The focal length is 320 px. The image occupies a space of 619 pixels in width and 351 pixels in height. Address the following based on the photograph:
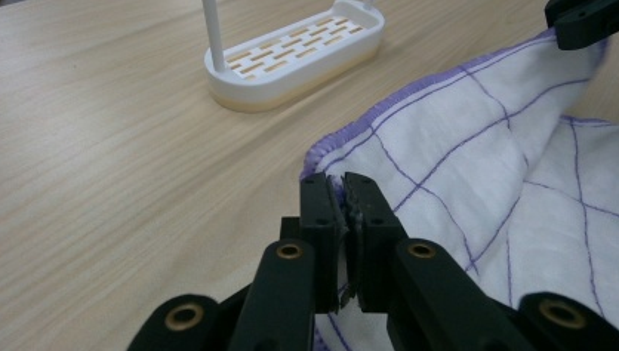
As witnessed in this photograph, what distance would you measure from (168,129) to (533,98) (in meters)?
0.24

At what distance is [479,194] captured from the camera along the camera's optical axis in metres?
0.17

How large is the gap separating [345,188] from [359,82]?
0.18 m

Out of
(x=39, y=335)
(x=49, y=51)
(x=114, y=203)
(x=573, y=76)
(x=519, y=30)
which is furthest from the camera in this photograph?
(x=519, y=30)

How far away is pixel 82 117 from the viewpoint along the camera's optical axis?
0.724 ft

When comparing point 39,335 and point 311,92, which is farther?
point 311,92

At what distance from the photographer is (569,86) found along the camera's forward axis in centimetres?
20.5

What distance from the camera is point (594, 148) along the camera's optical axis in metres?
0.22

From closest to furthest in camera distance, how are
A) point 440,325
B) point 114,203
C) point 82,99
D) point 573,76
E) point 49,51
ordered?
point 440,325
point 114,203
point 573,76
point 82,99
point 49,51

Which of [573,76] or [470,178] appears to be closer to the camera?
[470,178]

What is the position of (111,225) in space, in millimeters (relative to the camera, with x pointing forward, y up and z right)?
(173, -27, -107)

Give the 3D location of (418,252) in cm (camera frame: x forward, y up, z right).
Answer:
(7.1, -1.7, 2.4)

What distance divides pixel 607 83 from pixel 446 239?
26.4 cm

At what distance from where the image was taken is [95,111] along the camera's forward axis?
225mm

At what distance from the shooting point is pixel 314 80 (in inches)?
9.79

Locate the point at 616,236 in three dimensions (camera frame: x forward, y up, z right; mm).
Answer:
(182, -35, 175)

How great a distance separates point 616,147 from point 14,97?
425 mm

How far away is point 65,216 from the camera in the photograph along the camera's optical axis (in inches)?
6.87

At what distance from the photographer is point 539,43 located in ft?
0.64

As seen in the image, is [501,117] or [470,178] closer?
[470,178]

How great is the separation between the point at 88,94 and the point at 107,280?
15.2cm

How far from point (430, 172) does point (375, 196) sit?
3.41 inches

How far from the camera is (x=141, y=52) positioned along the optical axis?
0.27 meters
